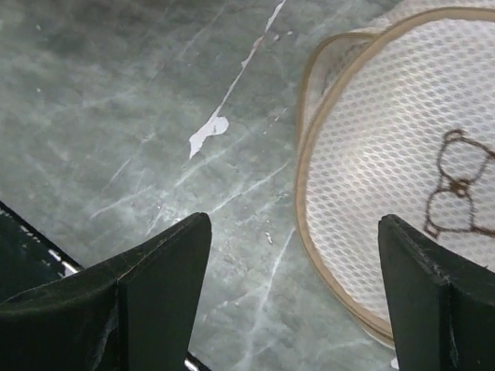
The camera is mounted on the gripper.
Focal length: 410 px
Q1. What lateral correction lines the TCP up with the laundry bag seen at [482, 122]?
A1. Right: 3.5 in

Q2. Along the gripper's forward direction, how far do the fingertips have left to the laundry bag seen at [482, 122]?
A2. 2.4 in

